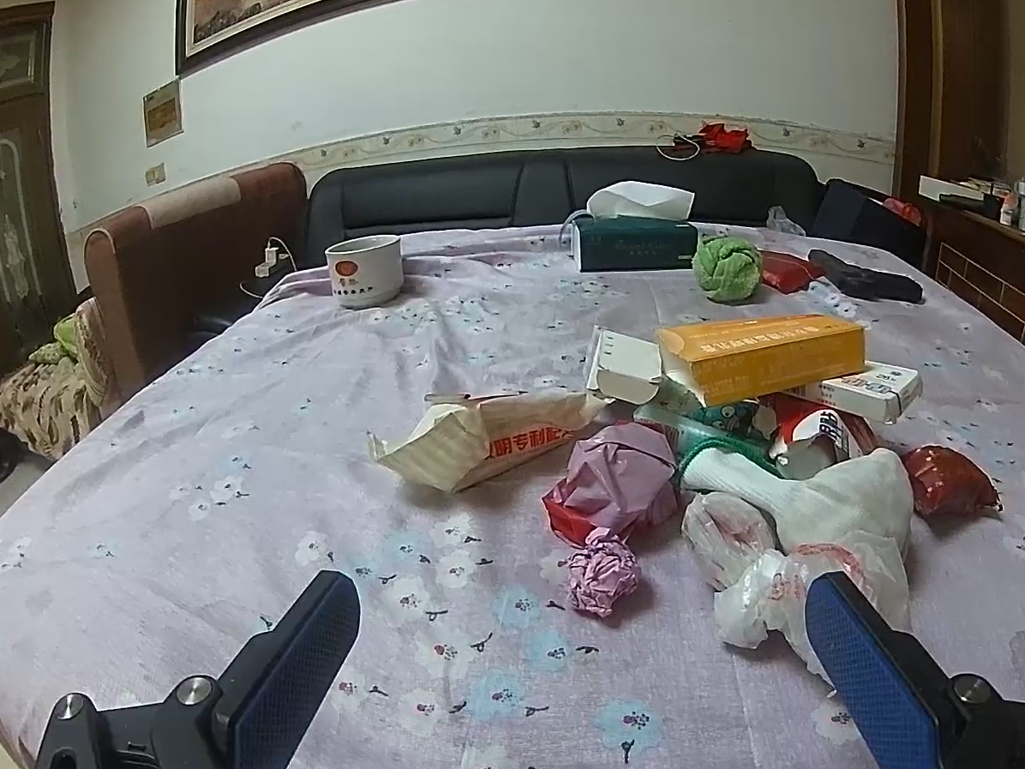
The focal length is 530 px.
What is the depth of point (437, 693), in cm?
16.1
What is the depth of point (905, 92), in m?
1.20
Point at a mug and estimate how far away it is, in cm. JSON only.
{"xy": [364, 269], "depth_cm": 49.5}
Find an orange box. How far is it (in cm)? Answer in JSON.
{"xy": [763, 357], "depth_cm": 24.0}
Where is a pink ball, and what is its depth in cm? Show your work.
Location: (604, 580)
Edges: (570, 602), (627, 547)
Size in pixels = √((627 - 570)² + (602 - 547)²) = 79 px
True size ≈ 3.0 cm
Depth = focal length · true size / size in pixels = 530 · 3.0 / 79 = 20.1 cm
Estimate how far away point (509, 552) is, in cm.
22.3
